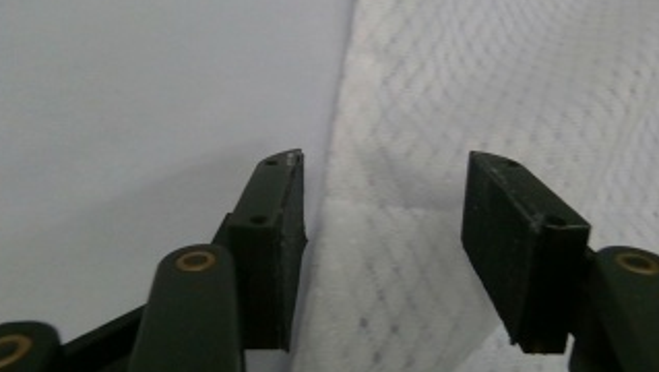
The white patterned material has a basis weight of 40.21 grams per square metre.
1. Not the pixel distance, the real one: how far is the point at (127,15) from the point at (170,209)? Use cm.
around 6 cm
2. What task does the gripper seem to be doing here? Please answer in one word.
Grasping
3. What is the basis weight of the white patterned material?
Its basis weight is 40.21 grams per square metre.
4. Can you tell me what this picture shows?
Two black gripper jaws are open above a white, mesh-patterned sheet of material lying next to a smooth, pale surface.
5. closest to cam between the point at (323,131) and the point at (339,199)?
the point at (339,199)
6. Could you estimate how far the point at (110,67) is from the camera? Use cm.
around 12 cm
